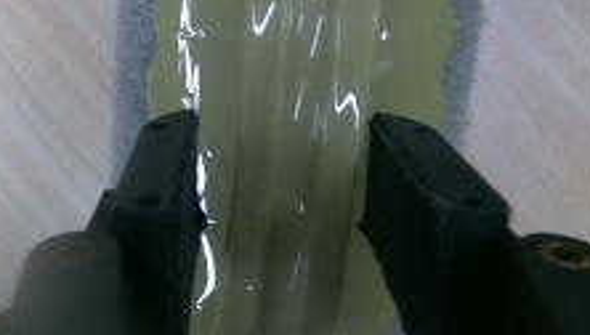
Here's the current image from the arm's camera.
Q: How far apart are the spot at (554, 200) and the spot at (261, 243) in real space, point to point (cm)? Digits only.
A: 9.6
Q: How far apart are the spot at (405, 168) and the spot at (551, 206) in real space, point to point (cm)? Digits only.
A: 9.1
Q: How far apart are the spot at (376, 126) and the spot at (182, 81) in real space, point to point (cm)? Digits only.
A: 3.4
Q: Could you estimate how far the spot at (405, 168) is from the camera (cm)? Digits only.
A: 8.6
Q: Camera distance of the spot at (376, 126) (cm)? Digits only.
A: 9.7
